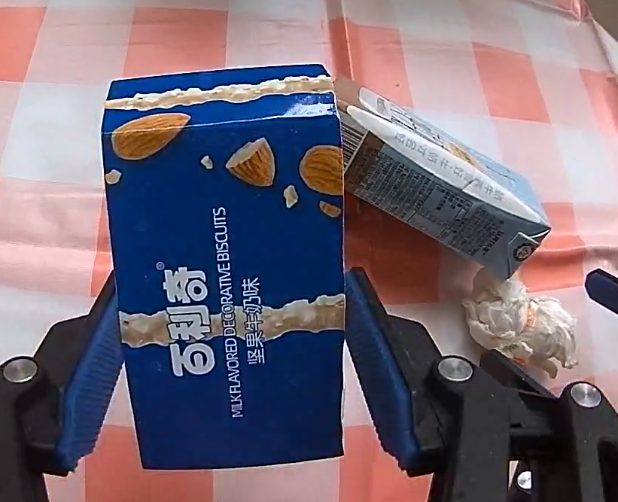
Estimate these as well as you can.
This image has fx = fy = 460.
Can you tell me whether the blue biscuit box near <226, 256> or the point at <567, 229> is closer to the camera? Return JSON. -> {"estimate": "blue biscuit box near <226, 256>"}
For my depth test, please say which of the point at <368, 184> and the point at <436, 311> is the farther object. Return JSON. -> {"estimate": "point at <436, 311>"}
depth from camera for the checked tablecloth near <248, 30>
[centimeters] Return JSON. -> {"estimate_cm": 24.5}
